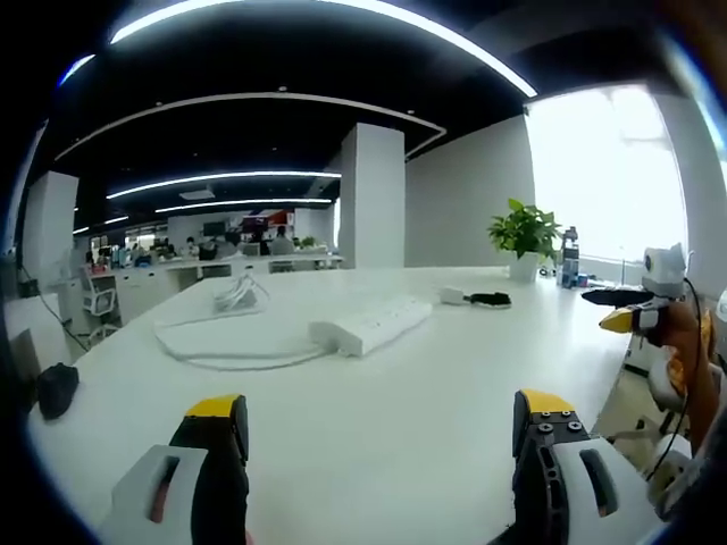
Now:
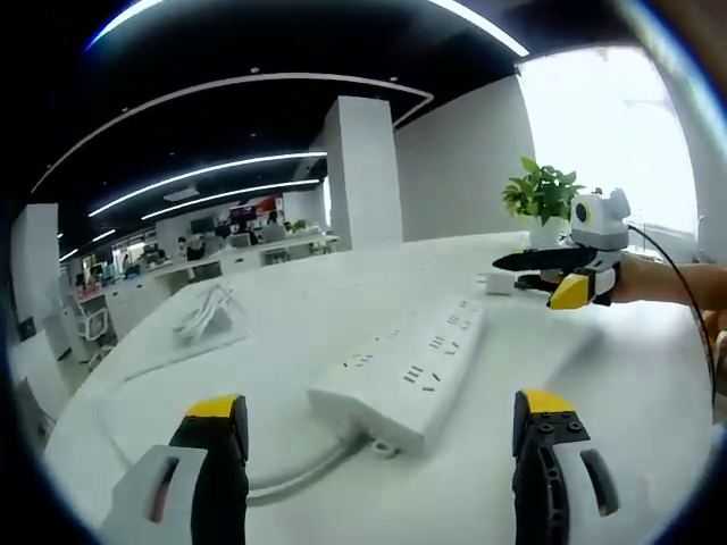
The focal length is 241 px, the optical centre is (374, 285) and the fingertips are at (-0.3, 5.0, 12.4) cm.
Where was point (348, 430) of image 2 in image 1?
[327, 344]
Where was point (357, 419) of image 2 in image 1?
[332, 338]
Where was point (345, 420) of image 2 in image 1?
[325, 339]
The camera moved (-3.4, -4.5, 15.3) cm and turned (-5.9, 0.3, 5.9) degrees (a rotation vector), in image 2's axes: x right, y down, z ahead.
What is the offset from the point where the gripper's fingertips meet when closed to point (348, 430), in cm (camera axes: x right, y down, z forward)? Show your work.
In image 1: (327, 344)
Lens distortion: too large to triangulate
Depth by eye ≈ 13.2 cm
Right of the camera ≈ -1.7 cm
Down from the camera ≈ 9.3 cm
Offset = (right, down, depth) − fingertips = (-1.7, 9.3, 13.2) − (-0.3, 5.0, 12.4) = (-1.4, 4.3, 0.8) cm
Between the fingers? no
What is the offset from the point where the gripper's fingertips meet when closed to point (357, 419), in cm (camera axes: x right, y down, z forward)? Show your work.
In image 1: (332, 338)
Lens distortion: too large to triangulate
Depth by eye ≈ 13.2 cm
Right of the camera ≈ -1.1 cm
Down from the camera ≈ 8.3 cm
Offset = (right, down, depth) − fingertips = (-1.1, 8.3, 13.2) − (-0.3, 5.0, 12.4) = (-0.8, 3.3, 0.8) cm
Between the fingers? no
